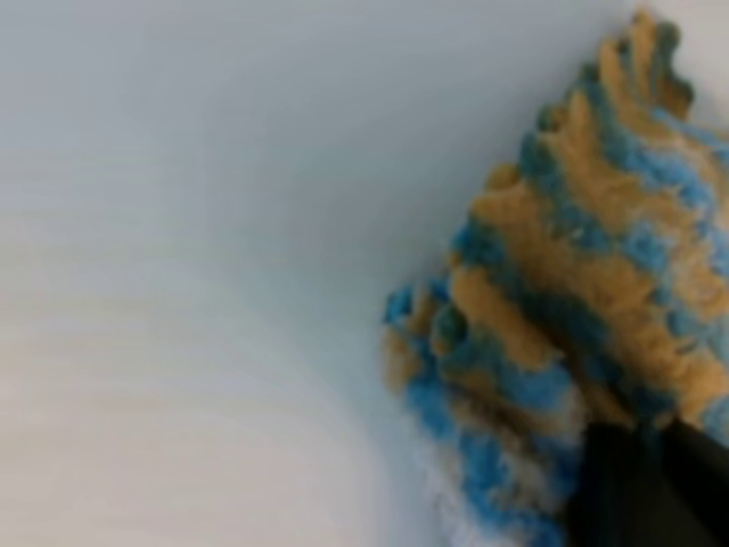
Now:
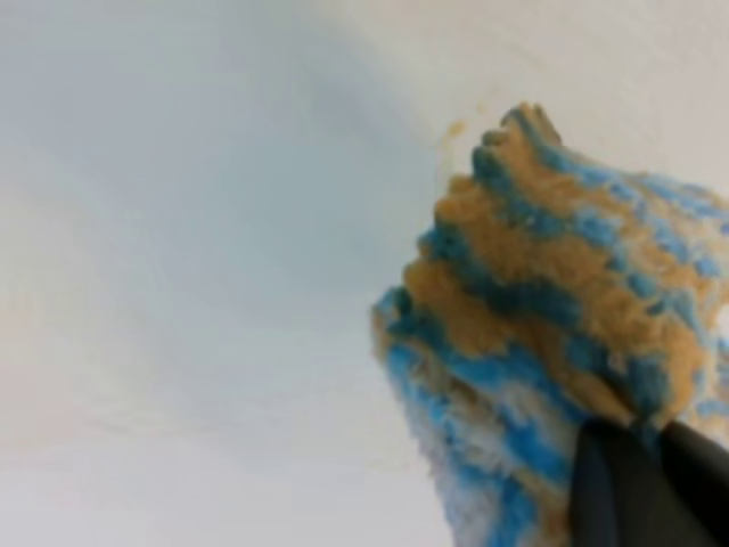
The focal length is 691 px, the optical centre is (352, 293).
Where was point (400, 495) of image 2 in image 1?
out of view
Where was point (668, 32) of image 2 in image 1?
out of view
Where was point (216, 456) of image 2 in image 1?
out of view
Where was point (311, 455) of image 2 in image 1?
out of view
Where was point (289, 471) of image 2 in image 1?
out of view
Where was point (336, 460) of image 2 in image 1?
out of view
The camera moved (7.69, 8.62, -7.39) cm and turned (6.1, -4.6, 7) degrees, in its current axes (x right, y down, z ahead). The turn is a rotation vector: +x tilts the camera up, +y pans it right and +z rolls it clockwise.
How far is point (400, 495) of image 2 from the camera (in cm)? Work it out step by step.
Match in image 1: out of view, so can't triangulate
Depth by eye: about 23.8 cm
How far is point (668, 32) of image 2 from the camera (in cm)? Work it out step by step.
Match in image 1: out of view, so can't triangulate
Depth by eye: about 21.5 cm
